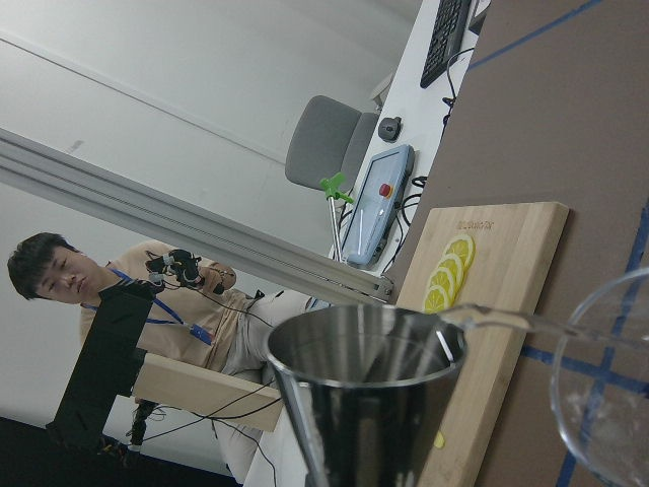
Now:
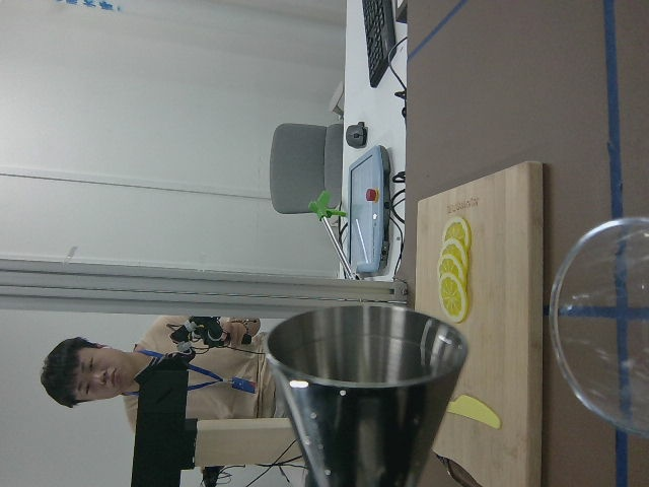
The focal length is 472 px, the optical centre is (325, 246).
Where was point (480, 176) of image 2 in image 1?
[502, 202]
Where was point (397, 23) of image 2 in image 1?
[468, 32]
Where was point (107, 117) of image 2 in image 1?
[152, 32]
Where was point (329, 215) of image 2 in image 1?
[336, 197]
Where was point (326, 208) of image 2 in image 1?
[335, 189]
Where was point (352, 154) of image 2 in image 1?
[379, 146]
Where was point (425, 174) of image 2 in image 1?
[447, 185]
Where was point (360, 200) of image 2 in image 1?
[372, 192]
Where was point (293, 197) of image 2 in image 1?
[307, 169]
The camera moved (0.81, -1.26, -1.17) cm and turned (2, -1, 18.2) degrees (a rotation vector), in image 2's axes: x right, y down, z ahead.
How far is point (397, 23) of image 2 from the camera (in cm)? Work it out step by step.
Match in image 1: (468, 32)
Lens distortion: small
Without the rotation = (468, 32) rotated by (-2, 1, -18.2) degrees = (404, 16)
Parallax in x = 404 − 397 = 7 px, too small to triangulate
Depth by eye ≈ 112.1 cm
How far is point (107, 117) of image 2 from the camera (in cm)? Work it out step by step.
Match in image 1: (152, 32)
Lens distortion: small
Without the rotation = (152, 32) rotated by (-2, 1, -18.2) degrees = (109, 114)
Parallax in y = 114 − 117 = -3 px, too small to triangulate
Depth by eye ≈ 251.4 cm
